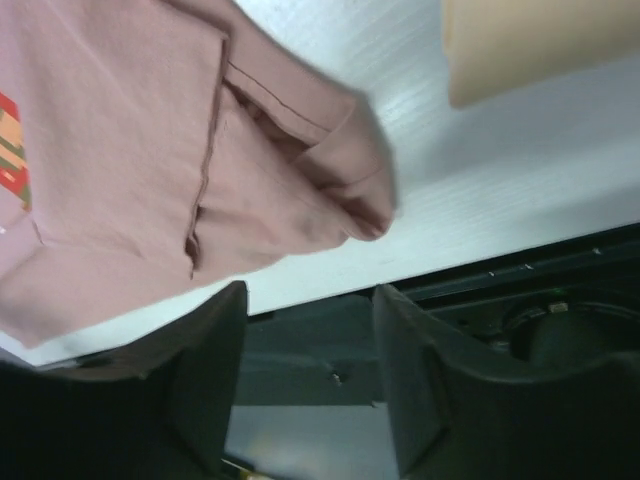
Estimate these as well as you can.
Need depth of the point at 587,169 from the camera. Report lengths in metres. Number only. 0.142
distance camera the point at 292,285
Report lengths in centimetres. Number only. 25.7
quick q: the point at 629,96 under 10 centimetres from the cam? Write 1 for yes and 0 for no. 0
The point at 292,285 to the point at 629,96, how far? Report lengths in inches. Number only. 7.6
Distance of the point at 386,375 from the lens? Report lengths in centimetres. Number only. 12.7
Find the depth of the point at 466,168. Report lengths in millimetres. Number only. 158
